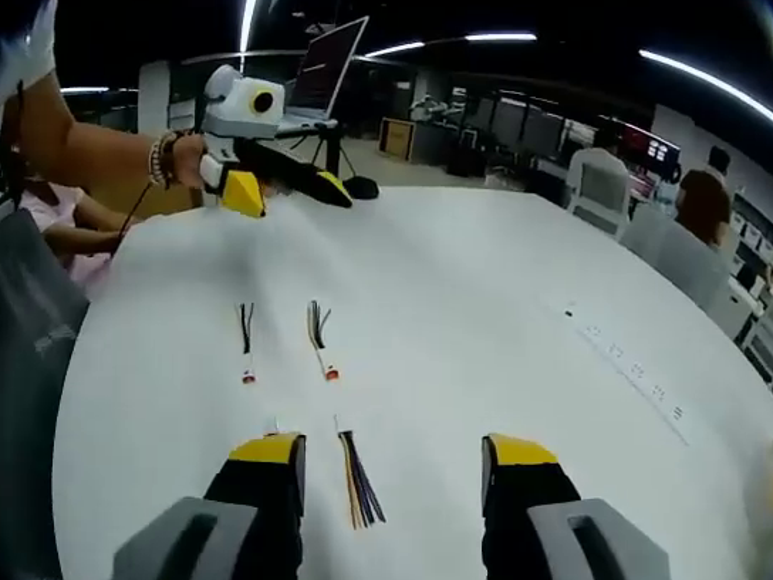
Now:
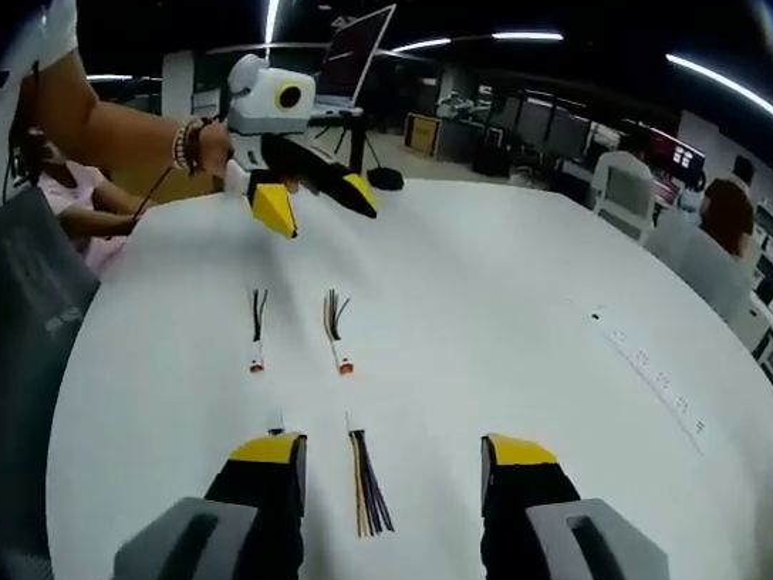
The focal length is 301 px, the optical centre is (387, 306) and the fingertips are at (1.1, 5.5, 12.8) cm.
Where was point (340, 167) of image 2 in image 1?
[314, 167]
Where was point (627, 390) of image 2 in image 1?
[604, 383]
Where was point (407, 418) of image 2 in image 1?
[392, 419]
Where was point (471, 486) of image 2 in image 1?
[466, 486]
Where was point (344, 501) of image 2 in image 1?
[338, 498]
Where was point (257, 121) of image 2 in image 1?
[232, 123]
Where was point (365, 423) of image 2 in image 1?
[352, 425]
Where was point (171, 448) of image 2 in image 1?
[169, 458]
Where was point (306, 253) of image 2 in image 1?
[285, 264]
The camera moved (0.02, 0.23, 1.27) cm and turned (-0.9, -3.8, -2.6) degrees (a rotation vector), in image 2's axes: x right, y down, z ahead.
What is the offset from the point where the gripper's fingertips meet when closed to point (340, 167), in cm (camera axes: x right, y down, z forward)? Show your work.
Same point in image 1: (314, 167)
Lens distortion: too large to triangulate
Depth: about 25.2 cm
Right of the camera: about -4.3 cm
Down from the camera: about -12.8 cm
From the fingertips = (right, down, depth) - fingertips = (-4.3, -12.8, 25.2) - (1.1, 5.5, 12.8) = (-5.4, -18.3, 12.4) cm
Would closing now pinch that exact spot? no
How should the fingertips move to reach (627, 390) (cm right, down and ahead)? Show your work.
Same point in image 1: (604, 383)
Lens distortion: too large to triangulate
Depth: about 22.5 cm
Right of the camera: about 24.4 cm
Down from the camera: about 8.5 cm
From the fingertips = (right, down, depth) - fingertips = (24.4, 8.5, 22.5) - (1.1, 5.5, 12.8) = (23.3, 3.0, 9.7) cm
Would closing now pinch that exact spot? no
